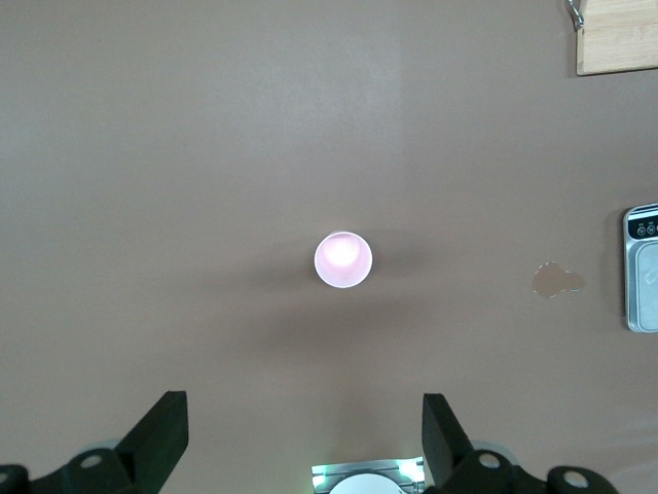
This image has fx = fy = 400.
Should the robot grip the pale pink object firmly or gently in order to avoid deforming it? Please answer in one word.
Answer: Gently
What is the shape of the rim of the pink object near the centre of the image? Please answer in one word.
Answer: Circular
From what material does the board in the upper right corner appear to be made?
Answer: Light-coloured wood
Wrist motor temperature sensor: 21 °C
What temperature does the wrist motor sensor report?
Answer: 21 °C
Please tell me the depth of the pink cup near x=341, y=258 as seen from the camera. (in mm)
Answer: Roughly 611 millimetres from the viewpoint.
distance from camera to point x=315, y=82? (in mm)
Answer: Estimated at 557 millimetres.
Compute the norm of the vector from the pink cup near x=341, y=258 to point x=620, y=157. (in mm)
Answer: Approximately 443 millimetres.
